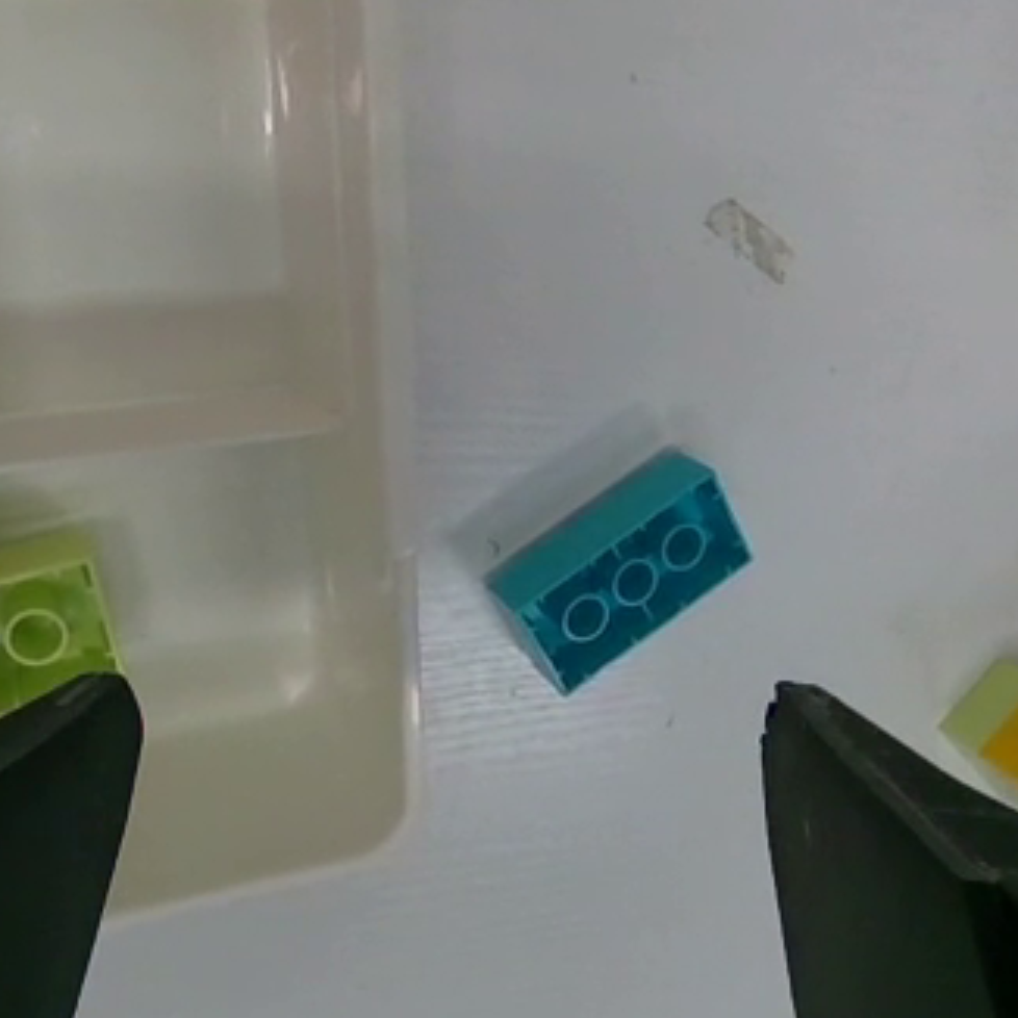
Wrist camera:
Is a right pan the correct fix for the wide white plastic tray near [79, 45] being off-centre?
no
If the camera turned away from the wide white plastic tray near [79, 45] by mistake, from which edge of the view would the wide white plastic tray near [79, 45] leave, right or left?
left
